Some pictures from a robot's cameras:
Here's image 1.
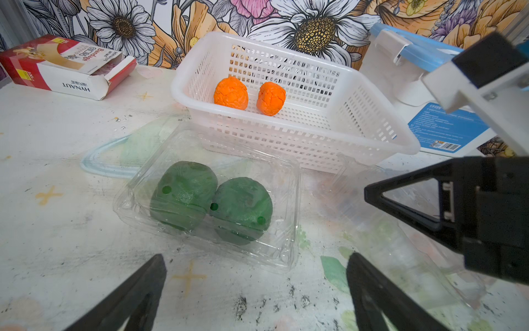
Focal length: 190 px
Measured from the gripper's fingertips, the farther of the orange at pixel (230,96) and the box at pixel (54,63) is the box.
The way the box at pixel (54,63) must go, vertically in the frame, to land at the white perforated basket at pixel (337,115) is down.
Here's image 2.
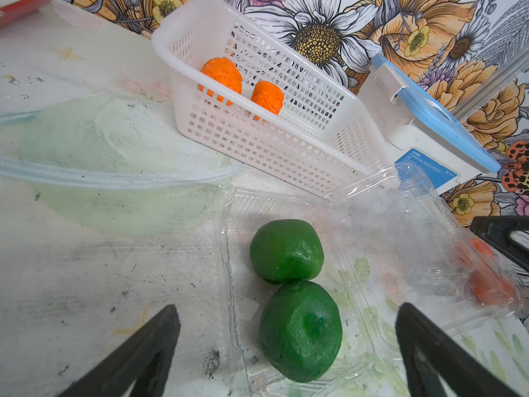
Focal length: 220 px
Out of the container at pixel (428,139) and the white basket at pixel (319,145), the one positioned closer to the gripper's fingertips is the white basket.
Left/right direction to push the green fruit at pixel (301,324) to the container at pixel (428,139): right.
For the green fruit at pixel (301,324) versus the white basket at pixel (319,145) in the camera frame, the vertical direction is down.
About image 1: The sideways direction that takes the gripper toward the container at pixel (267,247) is right.
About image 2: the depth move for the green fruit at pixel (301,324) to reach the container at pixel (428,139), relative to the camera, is farther
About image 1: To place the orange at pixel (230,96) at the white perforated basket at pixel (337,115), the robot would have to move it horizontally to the right in the image.
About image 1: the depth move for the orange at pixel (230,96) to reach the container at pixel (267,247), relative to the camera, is closer
